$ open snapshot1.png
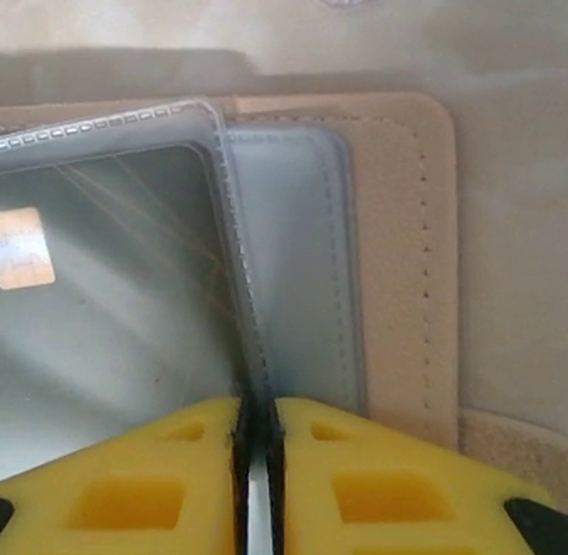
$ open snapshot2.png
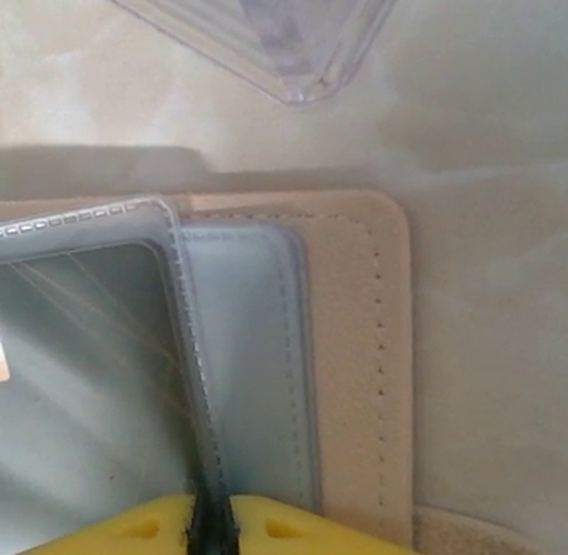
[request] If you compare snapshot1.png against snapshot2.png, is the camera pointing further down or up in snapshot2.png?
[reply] up
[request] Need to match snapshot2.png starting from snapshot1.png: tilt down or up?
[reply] up
